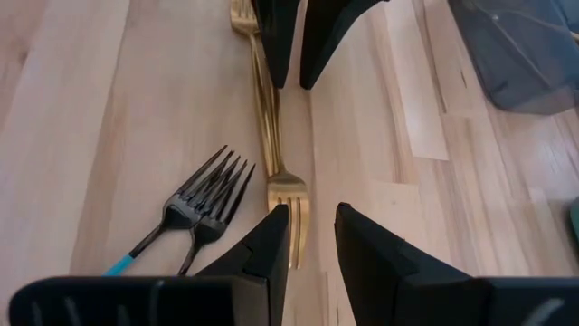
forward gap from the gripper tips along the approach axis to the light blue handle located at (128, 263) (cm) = 2.7
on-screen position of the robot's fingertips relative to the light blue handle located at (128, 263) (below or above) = above
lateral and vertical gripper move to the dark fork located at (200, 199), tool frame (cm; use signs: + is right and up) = [-6.3, -2.6]
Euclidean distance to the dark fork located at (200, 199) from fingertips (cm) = 9.2
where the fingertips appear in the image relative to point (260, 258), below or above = above
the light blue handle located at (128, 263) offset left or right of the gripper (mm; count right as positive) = -93
